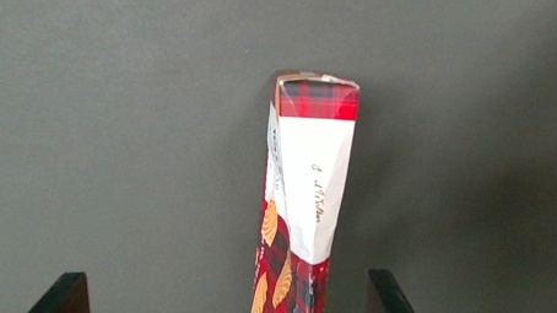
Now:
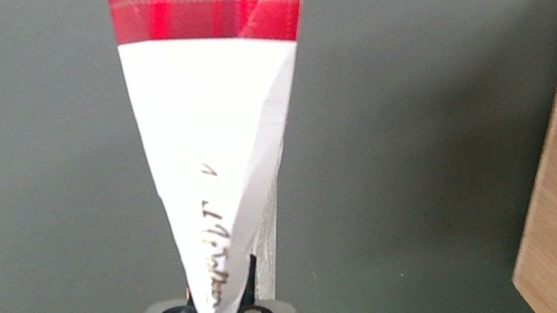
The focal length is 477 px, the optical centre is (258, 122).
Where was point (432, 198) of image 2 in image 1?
[484, 262]
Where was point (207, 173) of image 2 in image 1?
moved
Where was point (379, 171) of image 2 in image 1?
[405, 227]
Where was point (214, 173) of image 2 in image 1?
moved
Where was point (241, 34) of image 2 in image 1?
moved
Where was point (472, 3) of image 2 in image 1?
out of view
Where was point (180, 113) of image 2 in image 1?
moved
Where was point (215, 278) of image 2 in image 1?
moved
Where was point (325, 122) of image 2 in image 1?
hidden
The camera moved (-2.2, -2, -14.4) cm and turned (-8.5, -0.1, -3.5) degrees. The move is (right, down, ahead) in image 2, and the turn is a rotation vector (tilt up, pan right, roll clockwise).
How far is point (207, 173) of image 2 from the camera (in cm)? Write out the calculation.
Match in image 1: it moved, so can't triangulate
Depth ≈ 10.8 cm
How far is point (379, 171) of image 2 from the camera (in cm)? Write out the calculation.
Match in image 1: (405, 227)
Lens distortion: small
With the camera's turn undone = (405, 227) rotated by (8.5, 0.1, 3.5) degrees = (398, 163)
Disparity in x = 398 − 379 = 19 px
Pixels from centre = 398 − 258 = 140 px
Depth = (focal length × move right − pixels from centre × move ahead) / disparity = (477 × (-2.2) − 140 × (-14.4)) / 19 = (-1049.4 − (-2016)) / 19 = 966.6 / 19 = 50.9 cm
